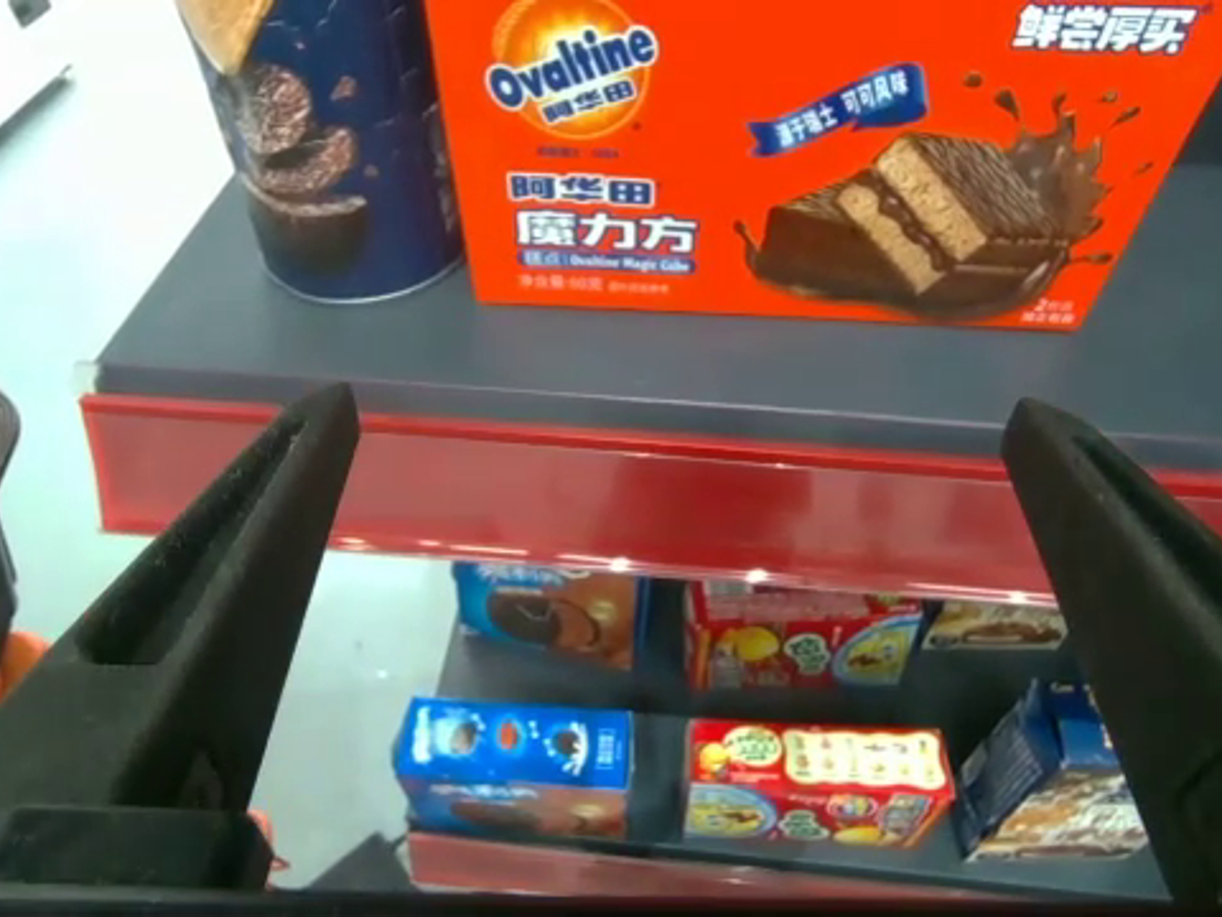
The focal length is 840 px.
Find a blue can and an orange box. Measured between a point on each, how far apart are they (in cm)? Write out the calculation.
Blue can: at (316, 64), depth ≈ 20.1 cm
Orange box: at (877, 161), depth ≈ 20.8 cm
Gap across the image ≈ 13.8 cm
Depth gap = 20.8 - 20.1 = 0.7 cm
Total distance = √(gap across the image² + depth gap²) = √(13.8² + 0.7²) = 13.8 cm
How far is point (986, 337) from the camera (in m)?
0.242
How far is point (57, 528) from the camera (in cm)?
127.9
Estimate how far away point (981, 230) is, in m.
0.219
